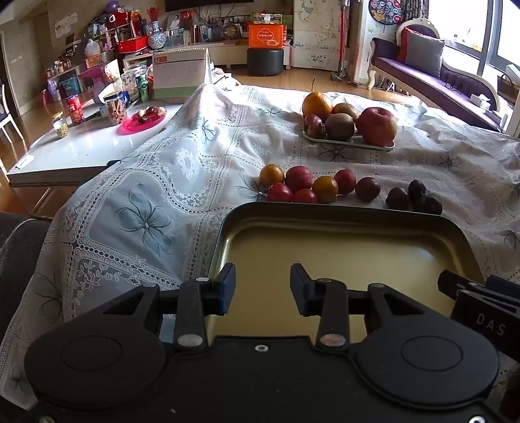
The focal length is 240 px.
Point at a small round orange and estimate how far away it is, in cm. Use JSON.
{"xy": [325, 188], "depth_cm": 33.9}
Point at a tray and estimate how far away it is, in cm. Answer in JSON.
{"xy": [360, 247], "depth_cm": 27.1}
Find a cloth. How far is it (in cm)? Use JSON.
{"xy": [145, 222], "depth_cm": 23.8}
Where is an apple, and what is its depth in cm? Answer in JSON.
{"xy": [376, 124], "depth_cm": 38.8}
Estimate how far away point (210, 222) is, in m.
0.28
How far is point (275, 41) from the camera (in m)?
2.07
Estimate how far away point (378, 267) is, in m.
0.25
